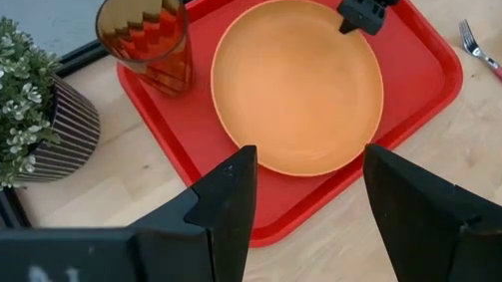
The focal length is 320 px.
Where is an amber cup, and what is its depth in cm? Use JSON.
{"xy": [143, 18], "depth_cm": 36.9}
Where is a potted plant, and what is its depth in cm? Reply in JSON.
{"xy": [30, 123], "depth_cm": 28.4}
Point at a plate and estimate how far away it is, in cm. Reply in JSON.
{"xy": [297, 87], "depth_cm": 48.2}
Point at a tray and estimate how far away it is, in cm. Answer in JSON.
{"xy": [420, 66], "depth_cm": 52.7}
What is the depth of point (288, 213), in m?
0.43
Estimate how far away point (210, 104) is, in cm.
46.5
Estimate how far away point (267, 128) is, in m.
0.46
